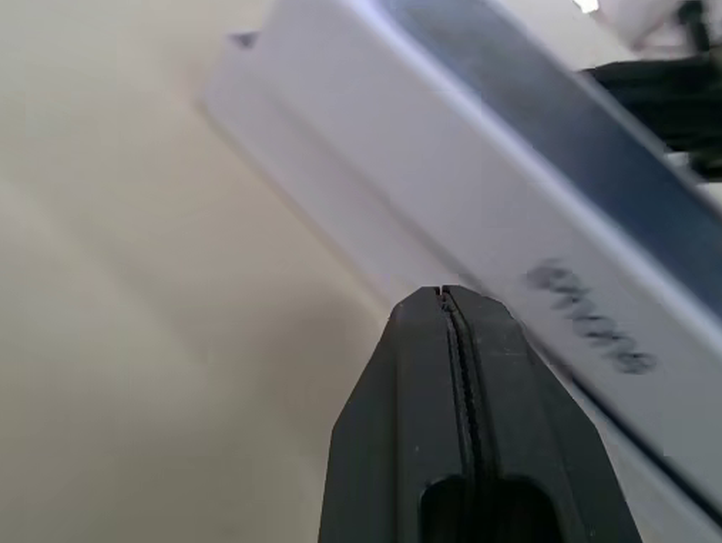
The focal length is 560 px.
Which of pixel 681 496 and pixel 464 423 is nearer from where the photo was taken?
pixel 464 423

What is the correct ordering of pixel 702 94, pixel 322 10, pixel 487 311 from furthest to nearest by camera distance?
pixel 702 94, pixel 322 10, pixel 487 311

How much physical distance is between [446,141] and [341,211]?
35mm

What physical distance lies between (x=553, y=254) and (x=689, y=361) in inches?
1.14

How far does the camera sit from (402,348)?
0.07 metres

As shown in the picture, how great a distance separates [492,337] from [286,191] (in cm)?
7.7

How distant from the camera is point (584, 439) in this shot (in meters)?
0.06

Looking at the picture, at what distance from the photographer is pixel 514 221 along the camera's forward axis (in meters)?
0.10

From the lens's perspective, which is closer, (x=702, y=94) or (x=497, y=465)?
(x=497, y=465)

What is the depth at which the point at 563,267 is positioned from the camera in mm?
99

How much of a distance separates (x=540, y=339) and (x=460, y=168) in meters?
0.04

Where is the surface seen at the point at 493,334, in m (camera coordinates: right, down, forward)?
(0.017, 0.008, 0.074)

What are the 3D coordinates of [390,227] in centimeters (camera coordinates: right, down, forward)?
(0.6, -1.0, 12.4)

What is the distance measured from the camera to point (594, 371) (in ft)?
0.34

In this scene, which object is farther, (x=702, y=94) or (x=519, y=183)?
(x=702, y=94)

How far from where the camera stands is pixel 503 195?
101mm

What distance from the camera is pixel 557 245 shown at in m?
0.10

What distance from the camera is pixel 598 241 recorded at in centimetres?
9.1

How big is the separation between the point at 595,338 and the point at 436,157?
45 millimetres

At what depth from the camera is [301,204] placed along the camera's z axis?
5.31 inches

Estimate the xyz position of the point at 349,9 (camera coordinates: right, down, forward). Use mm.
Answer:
(-2, -50, 106)

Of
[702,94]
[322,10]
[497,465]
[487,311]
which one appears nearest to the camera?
[497,465]
